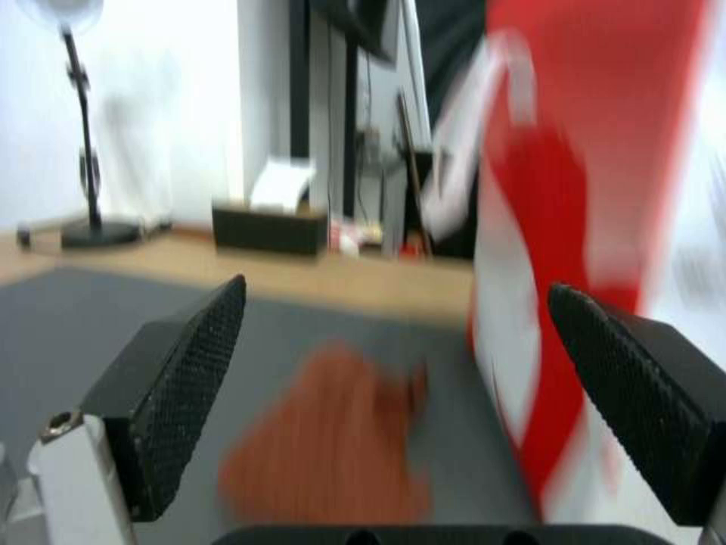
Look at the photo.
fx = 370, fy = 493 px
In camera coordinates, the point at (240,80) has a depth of 0.827 m.
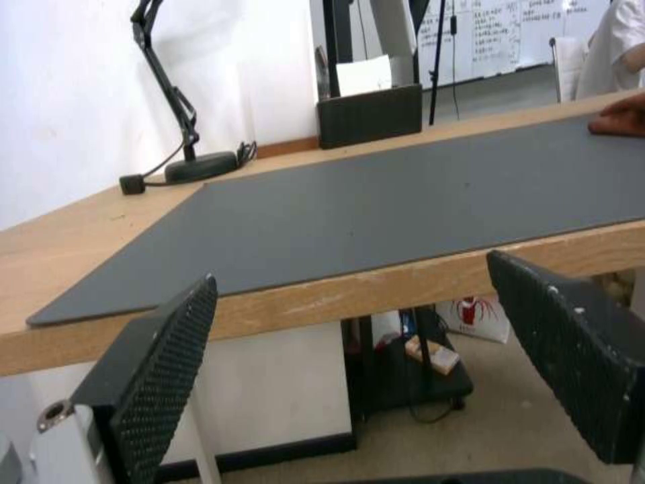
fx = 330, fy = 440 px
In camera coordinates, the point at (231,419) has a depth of 1.079 m.
